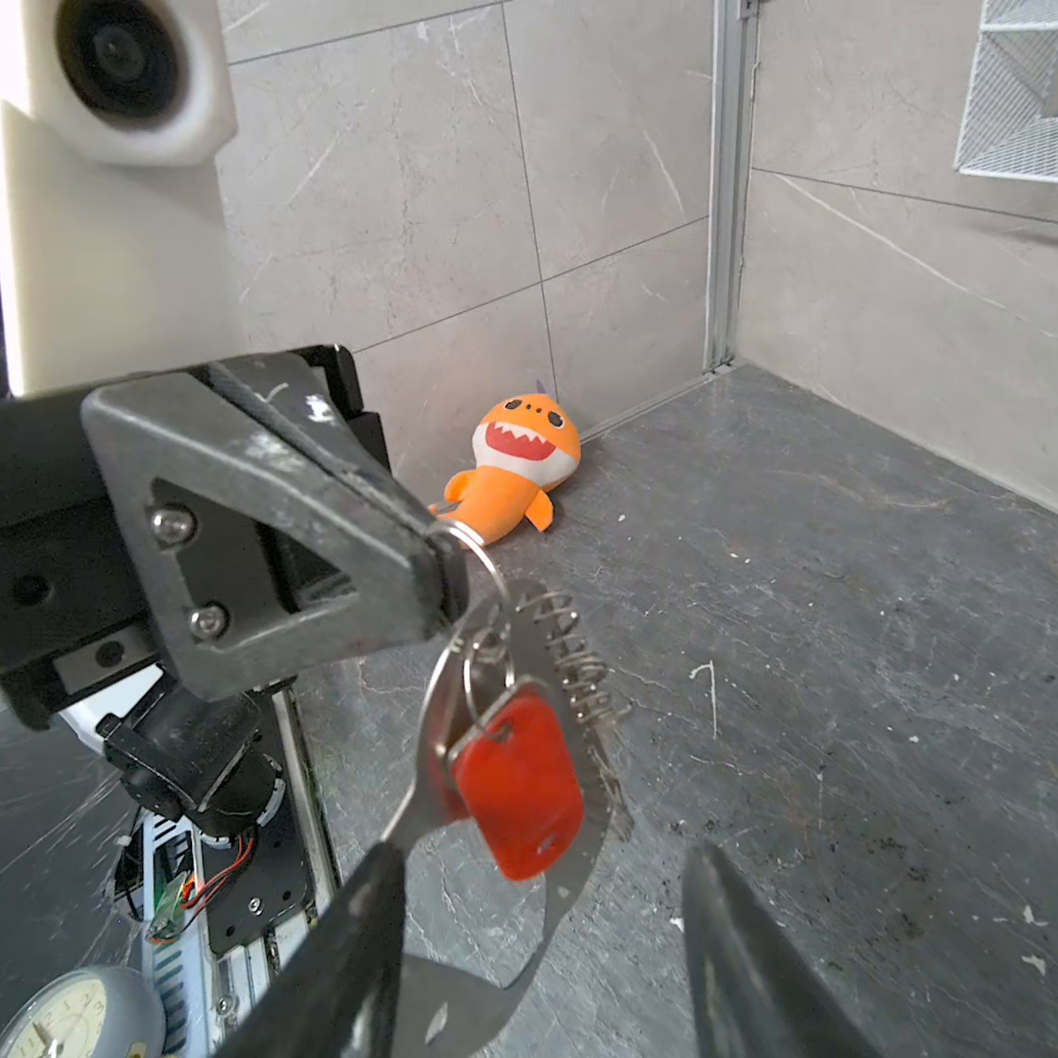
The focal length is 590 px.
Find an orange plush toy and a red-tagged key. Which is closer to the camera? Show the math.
Orange plush toy: pixel (525, 443), depth ~ 65.8 cm
Red-tagged key: pixel (514, 769), depth ~ 10.6 cm
Comparison: 10.6 < 65.8
Answer: red-tagged key
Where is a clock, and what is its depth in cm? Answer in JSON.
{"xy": [97, 1016], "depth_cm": 34.6}
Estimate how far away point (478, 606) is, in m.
0.106
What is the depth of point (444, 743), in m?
0.105
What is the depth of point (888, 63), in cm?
58.1
